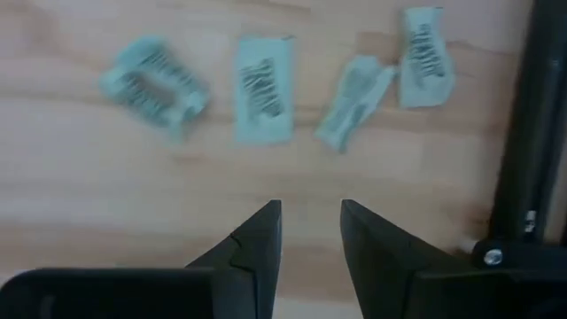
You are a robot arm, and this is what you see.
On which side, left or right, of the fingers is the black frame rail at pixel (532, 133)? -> Right.
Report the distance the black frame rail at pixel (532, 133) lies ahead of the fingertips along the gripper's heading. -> 77 mm.
